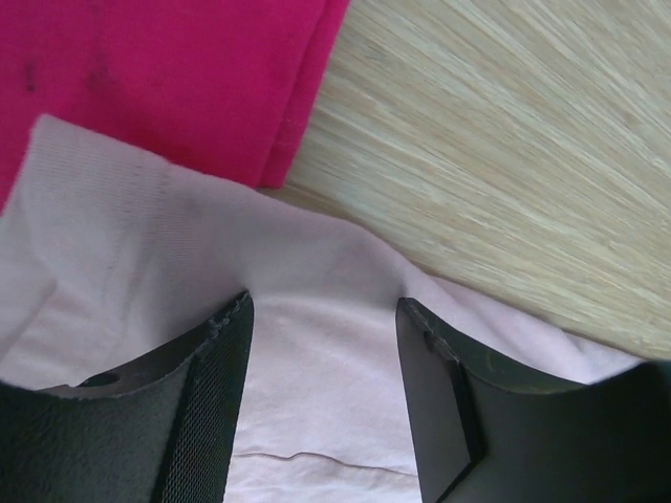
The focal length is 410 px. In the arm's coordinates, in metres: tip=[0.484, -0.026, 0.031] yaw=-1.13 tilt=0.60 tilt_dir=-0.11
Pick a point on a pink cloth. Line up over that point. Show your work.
Pink cloth: pixel (206, 84)
Where the gripper would land: (320, 295)
Offset right in the image: about -0.035 m
Offset up in the image: about 0.074 m
Image right, in the arm's axes = (cos(yaw), sin(yaw)) = (cos(-1.13), sin(-1.13)) = (0.427, -0.904)
Image up, in the arm's axes = (-sin(yaw), cos(yaw)) = (0.904, 0.427)
Move = offset right * image right + offset up * image up = -0.035 * (0.427, -0.904) + 0.074 * (0.904, 0.427) = (0.052, 0.063) m
Goal = tip + move = (0.484, -0.026) + (0.052, 0.063) = (0.536, 0.037) m
Distance to move = sqrt(0.052^2 + 0.063^2) = 0.082 m
Already lined up (within 0.02 m)? 0.082 >= 0.02, so no
